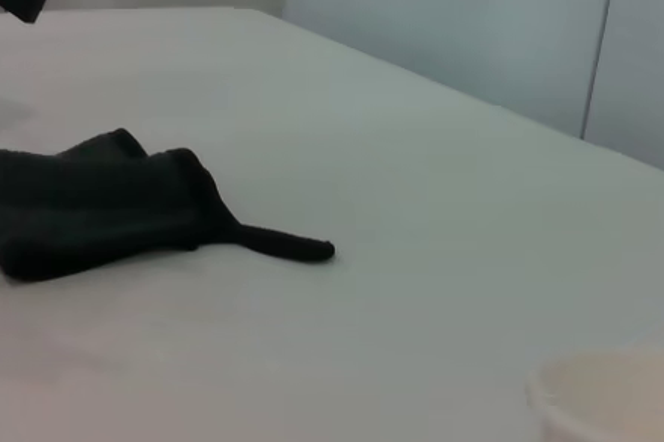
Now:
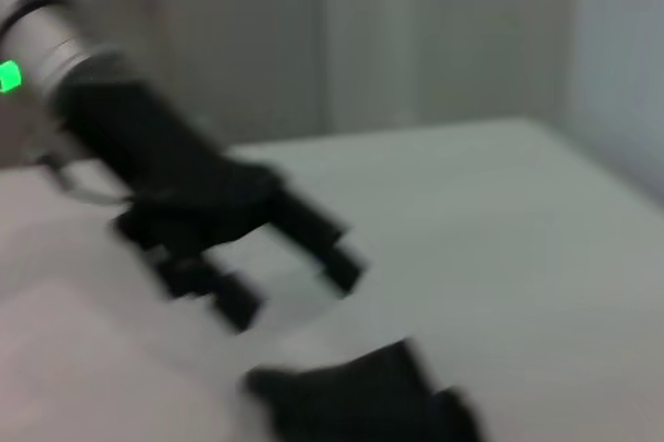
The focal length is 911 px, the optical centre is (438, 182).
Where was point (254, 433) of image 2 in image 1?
out of view
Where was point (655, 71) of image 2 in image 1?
out of view
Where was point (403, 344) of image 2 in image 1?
[119, 132]
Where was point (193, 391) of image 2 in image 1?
out of view
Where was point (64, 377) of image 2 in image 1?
out of view
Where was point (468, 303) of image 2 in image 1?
[196, 124]
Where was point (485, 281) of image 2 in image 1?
[213, 109]
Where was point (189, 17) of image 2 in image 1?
out of view
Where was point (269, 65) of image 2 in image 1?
out of view
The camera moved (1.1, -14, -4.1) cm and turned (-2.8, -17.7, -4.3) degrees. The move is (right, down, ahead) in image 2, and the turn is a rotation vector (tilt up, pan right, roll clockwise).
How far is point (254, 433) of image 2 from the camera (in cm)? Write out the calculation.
Match in image 1: out of view, so can't triangulate
Estimated depth ≈ 46.2 cm
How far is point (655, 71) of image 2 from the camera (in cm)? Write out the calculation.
Match in image 1: out of view, so can't triangulate
Estimated depth ≈ 78.4 cm
